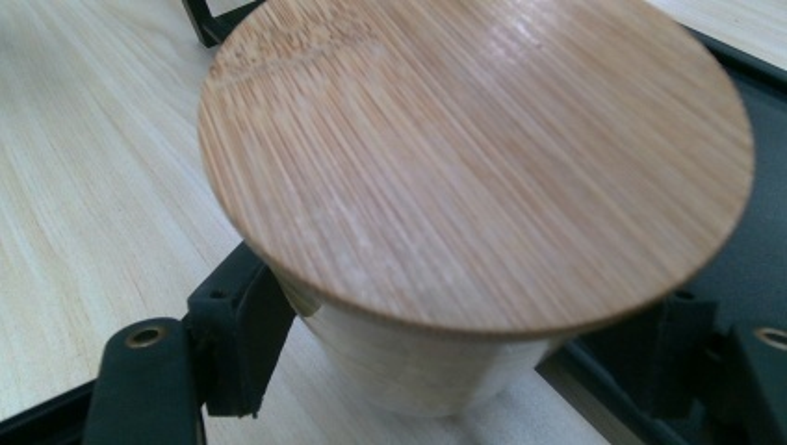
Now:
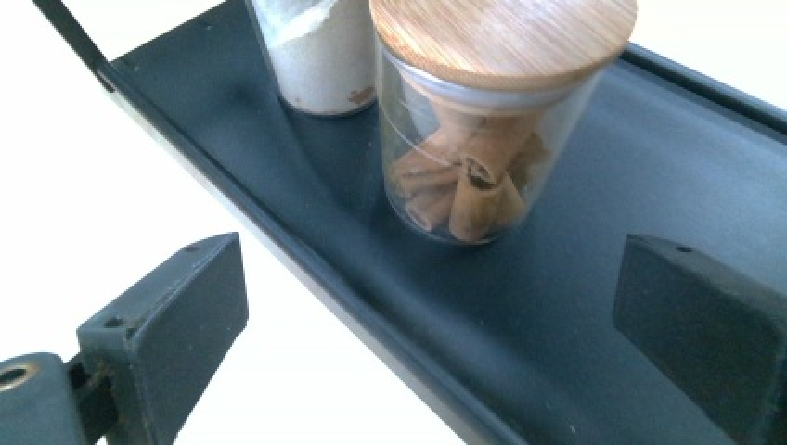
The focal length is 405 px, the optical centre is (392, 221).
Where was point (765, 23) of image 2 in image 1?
out of view
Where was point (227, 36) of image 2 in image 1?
out of view
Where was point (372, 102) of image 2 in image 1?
hidden
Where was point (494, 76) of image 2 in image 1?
moved
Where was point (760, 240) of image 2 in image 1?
out of view
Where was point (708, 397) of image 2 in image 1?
on the gripper
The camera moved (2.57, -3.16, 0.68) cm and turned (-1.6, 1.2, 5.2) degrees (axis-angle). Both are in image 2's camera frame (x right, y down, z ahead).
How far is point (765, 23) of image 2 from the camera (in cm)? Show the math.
In image 1: out of view, so can't triangulate
Estimated depth ≈ 25.4 cm
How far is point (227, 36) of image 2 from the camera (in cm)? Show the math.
In image 1: out of view, so can't triangulate
Estimated depth ≈ 22.8 cm
